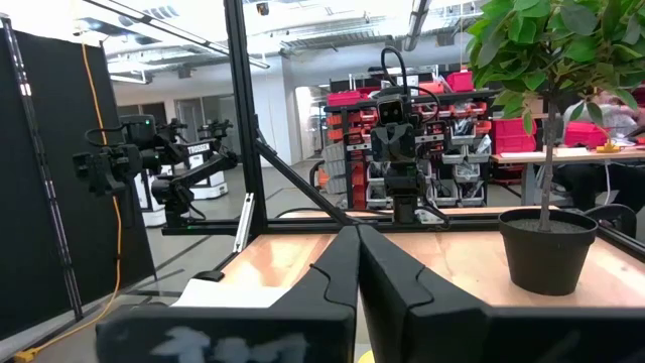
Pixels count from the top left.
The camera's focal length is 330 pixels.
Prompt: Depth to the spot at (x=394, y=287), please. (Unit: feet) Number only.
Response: 0.2

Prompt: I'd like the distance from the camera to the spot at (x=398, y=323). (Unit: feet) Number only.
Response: 0.2

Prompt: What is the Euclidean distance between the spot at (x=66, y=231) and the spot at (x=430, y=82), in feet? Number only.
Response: 8.0

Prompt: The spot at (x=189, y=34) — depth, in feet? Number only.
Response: 15.1

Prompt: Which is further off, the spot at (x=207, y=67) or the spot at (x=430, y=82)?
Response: spot at (x=207, y=67)

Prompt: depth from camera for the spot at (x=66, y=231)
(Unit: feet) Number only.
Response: 6.2

